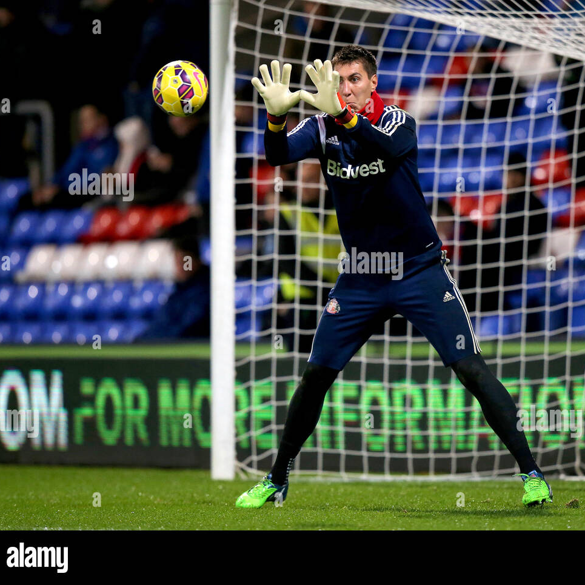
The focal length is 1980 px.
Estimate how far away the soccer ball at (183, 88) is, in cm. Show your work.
Opposite edges: (180, 60), (180, 117)
True size ≈ 28.2 cm
Apparent size = 117 - 60 = 57 px
Depth = focal length * true size / apparent size = 1980 * 28.2 / 57 = 979.6 cm
